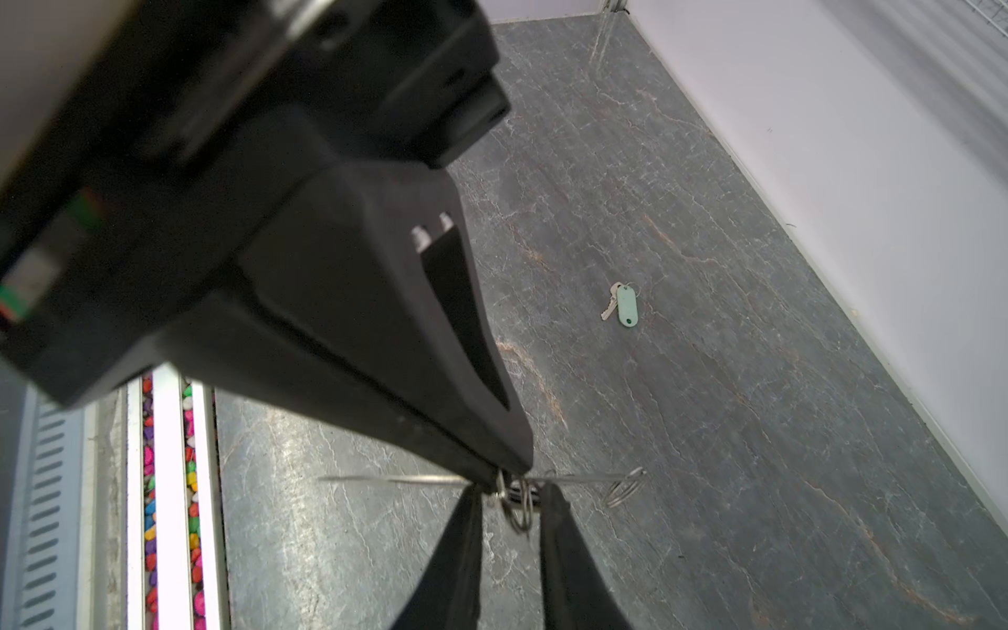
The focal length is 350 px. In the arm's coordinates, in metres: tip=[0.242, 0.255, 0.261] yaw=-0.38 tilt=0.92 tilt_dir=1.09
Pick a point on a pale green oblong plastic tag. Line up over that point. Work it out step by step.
Pale green oblong plastic tag: pixel (625, 294)
Spot straight below the gripper: (470, 495)
Error right in the picture ≈ 0.171 m
Error up in the picture ≈ 0.201 m
Picture right, in the arm's axes = (cos(yaw), sin(yaw)) = (cos(-0.38), sin(-0.38)) = (0.929, -0.371)
Picture up, in the arm's axes = (-sin(yaw), cos(yaw)) = (0.371, 0.929)
Move = error right × picture right + error up × picture up = 0.171 × (0.929, -0.371) + 0.201 × (0.371, 0.929) = (0.233, 0.123) m
New position = tip + move = (0.242, 0.255) + (0.233, 0.123) = (0.475, 0.378) m
Distance to move = √(0.233² + 0.123²) = 0.263 m
Lined up to begin with (within 0.02 m)? 0.263 ≥ 0.02, so no
